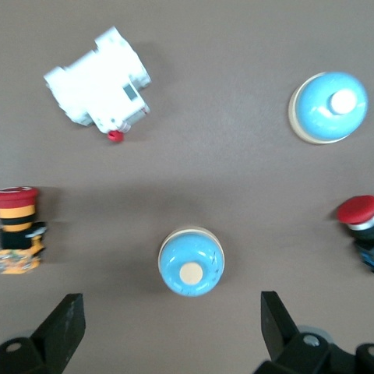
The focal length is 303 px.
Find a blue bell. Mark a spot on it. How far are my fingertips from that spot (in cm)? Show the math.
Where the fingertips would meet: pixel (171, 298), depth ≈ 16.4 cm
Blue bell: pixel (191, 262), depth ≈ 26.4 cm
Forward = object depth - fingertip depth = 26.4 - 16.4 = 10.0 cm
Right of the fingertips ≈ 1.1 cm
Down from the fingertips ≈ 0.6 cm
Straight-line distance = sqrt(forward^2 + right^2 + down^2) = sqrt(10.0^2 + 1.1^2 + 0.6^2) = 10.1 cm
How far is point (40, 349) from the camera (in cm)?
10.9
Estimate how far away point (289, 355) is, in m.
0.096
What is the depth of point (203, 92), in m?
0.286
